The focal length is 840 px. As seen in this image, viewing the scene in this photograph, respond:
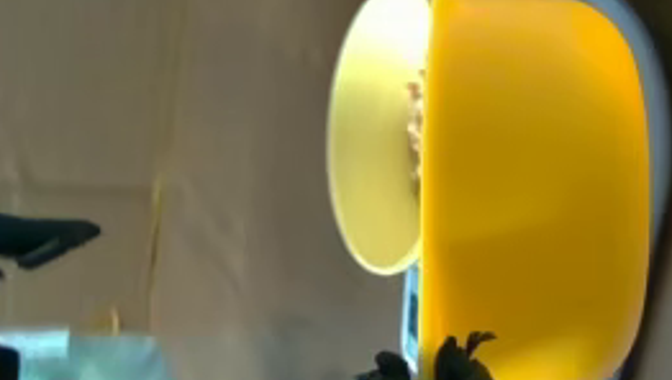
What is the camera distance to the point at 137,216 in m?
1.133

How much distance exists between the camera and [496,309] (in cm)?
11.2

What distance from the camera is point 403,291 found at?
496 mm

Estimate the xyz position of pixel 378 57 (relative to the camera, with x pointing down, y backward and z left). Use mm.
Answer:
(-61, -381, -20)

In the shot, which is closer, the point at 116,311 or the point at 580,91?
the point at 580,91

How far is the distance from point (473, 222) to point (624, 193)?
2.4 centimetres

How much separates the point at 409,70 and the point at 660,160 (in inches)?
5.11

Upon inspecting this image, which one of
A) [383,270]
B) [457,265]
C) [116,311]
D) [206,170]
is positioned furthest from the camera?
[116,311]

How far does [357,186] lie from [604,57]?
0.271 meters

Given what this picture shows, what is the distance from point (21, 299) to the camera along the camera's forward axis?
112.9 cm

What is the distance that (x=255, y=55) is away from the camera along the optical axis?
0.781m

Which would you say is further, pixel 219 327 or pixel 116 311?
pixel 116 311

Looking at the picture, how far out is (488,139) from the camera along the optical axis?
0.114m

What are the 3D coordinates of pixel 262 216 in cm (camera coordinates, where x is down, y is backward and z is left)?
(2.3, -74.2, 6.2)

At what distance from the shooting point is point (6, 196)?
1.078 metres

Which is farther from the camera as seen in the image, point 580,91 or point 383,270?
point 383,270

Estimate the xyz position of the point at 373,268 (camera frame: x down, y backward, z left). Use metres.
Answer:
(0.032, -0.345, -0.016)

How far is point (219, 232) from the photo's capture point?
87.2cm

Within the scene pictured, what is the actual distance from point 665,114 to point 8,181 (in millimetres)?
938

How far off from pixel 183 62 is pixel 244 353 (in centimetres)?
41.5

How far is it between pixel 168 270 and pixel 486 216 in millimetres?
999

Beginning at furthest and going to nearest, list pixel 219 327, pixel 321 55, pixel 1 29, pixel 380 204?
pixel 1 29
pixel 219 327
pixel 321 55
pixel 380 204

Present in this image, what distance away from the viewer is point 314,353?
625 millimetres
